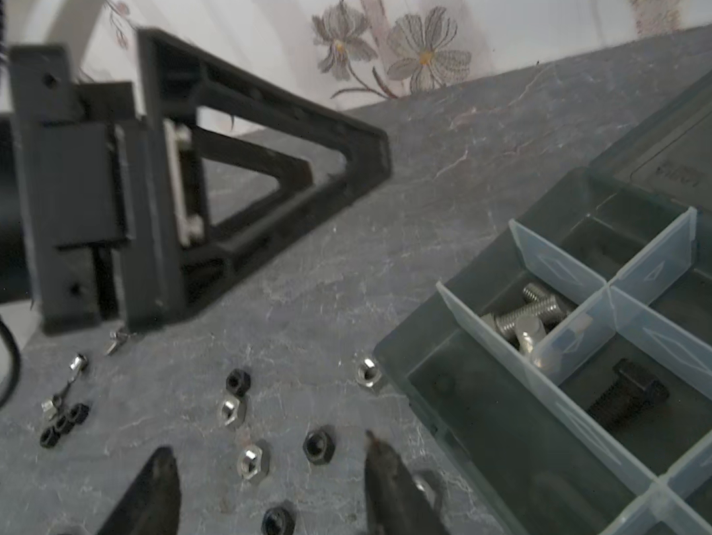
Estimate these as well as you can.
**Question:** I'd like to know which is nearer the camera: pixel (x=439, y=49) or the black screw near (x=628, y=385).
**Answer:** The black screw near (x=628, y=385)

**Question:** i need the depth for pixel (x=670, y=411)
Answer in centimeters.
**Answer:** Around 29.5 centimeters

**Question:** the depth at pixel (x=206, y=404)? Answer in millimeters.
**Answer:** Around 435 millimeters

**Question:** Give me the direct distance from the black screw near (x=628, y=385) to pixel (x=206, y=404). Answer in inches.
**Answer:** Around 13.1 inches

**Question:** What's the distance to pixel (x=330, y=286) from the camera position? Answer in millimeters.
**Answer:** Around 451 millimeters

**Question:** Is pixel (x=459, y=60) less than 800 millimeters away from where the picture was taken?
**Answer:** Yes

